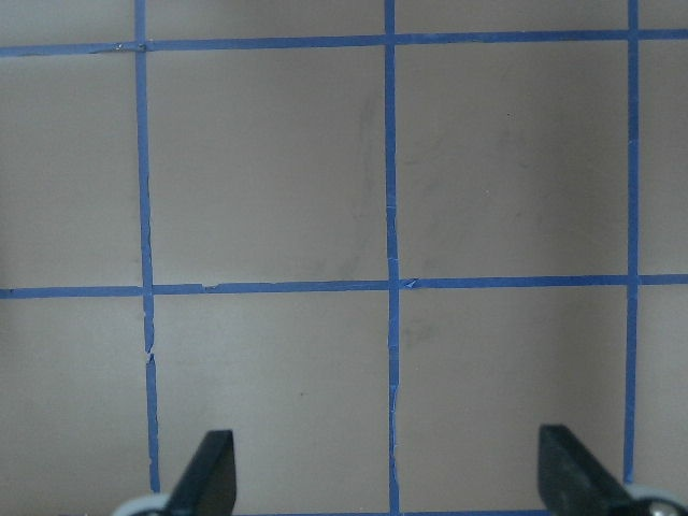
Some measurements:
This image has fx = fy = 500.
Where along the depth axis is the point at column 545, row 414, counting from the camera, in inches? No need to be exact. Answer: 20 in
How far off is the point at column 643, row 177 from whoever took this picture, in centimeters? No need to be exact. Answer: 49 cm
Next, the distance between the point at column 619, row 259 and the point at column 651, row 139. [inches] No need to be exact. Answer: 5 in
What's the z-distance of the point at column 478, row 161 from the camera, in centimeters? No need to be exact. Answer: 49 cm
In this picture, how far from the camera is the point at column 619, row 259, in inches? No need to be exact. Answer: 19 in
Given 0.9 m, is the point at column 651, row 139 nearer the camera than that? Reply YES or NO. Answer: YES
